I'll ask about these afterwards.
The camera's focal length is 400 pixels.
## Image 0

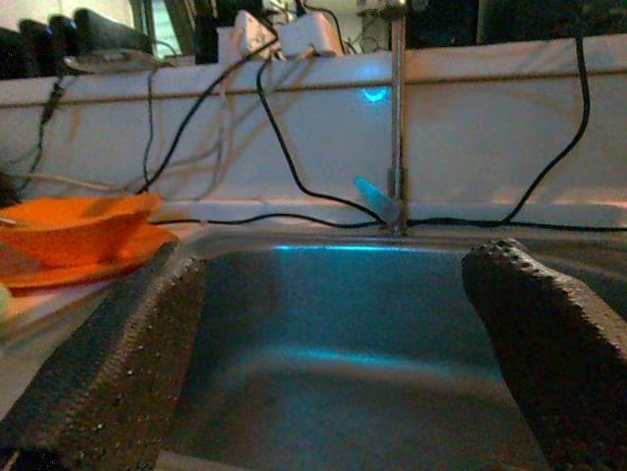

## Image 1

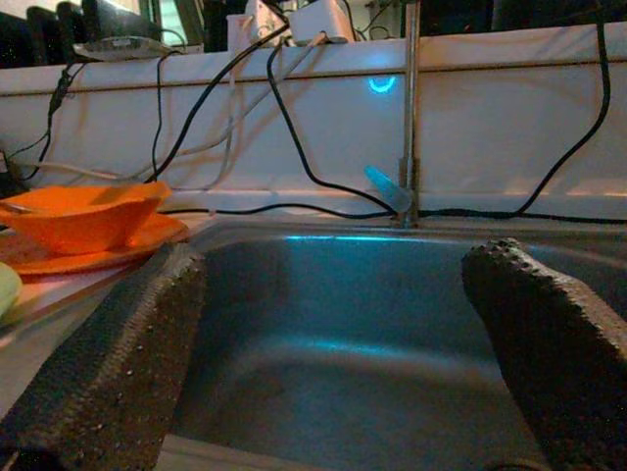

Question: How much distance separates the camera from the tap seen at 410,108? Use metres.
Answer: Around 0.474 m

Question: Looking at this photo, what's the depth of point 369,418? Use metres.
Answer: Around 0.420 m

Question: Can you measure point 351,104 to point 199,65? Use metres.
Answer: Around 0.223 m

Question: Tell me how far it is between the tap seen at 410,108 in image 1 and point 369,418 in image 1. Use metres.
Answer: Around 0.356 m

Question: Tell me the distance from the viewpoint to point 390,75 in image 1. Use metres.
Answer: Around 0.505 m

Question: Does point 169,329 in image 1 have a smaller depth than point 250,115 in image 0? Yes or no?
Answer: Yes

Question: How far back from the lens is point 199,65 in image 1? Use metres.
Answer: Around 0.554 m

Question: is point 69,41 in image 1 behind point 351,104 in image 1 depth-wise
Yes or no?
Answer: Yes

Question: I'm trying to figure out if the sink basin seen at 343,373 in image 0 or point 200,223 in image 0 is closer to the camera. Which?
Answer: The sink basin seen at 343,373 in image 0

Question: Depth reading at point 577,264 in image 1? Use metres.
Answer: Around 0.405 m

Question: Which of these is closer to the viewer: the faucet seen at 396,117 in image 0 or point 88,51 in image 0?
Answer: The faucet seen at 396,117 in image 0

